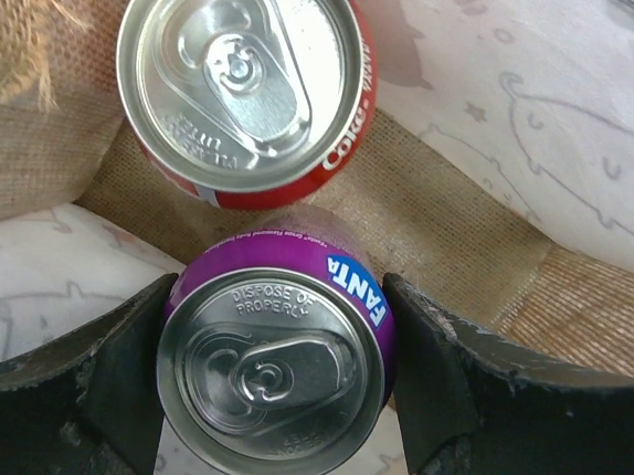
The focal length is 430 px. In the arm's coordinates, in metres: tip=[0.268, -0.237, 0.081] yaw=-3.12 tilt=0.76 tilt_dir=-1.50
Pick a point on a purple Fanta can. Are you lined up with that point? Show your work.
Purple Fanta can: at (275, 388)
Going straight down, the gripper lands at: (280, 282)
Gap right in the image: about 0.002 m
Gap up in the image: about -0.010 m
Image right, in the arm's axes = (cos(yaw), sin(yaw)) = (cos(-3.12), sin(-3.12)) = (-1.000, -0.022)
Image up, in the arm's axes = (-sin(yaw), cos(yaw)) = (0.022, -1.000)
Move = gap right * image right + gap up * image up = 0.002 * (-1.000, -0.022) + (-0.010) * (0.022, -1.000) = (-0.002, 0.010) m
Goal = tip + move = (0.268, -0.237) + (-0.002, 0.010) = (0.266, -0.227) m
Length of the move = sqrt((-0.002)^2 + 0.010^2) = 0.010 m
Lined up (within 0.02 m)? 0.010 < 0.02, so yes
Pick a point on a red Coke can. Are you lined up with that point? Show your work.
Red Coke can: at (242, 73)
Going straight down, the gripper lands at: (280, 282)
Gap right in the image: about -0.005 m
Gap up in the image: about 0.058 m
Image right, in the arm's axes = (cos(yaw), sin(yaw)) = (cos(-3.12), sin(-3.12)) = (-1.000, -0.022)
Image up, in the arm's axes = (-sin(yaw), cos(yaw)) = (0.022, -1.000)
Move = gap right * image right + gap up * image up = -0.005 * (-1.000, -0.022) + 0.058 * (0.022, -1.000) = (0.006, -0.058) m
Goal = tip + move = (0.268, -0.237) + (0.006, -0.058) = (0.274, -0.295) m
Length of the move = sqrt(0.006^2 + (-0.058)^2) = 0.058 m
Lined up (within 0.02 m)? 0.058 >= 0.02, so no
